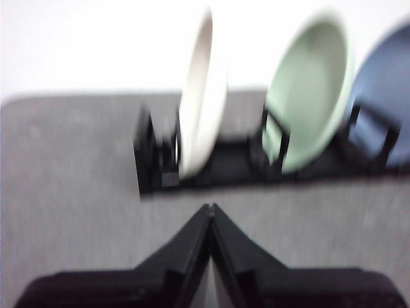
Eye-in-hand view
left/right + up/down from the tool axis to the green plate at (310, 89)

5.6 inches to the right, then 0.5 inches up

How much does the wrist need to advance for the fingertips to be even with the green plate at (310, 89)?

11.9 inches

What's the sideways correction so the jaws line up with the blue plate at (384, 103)?

10.9 inches to the right

With 20 inches more along my pointing direction, would I still be short of the blue plate at (384, 103)? (yes/no)

no

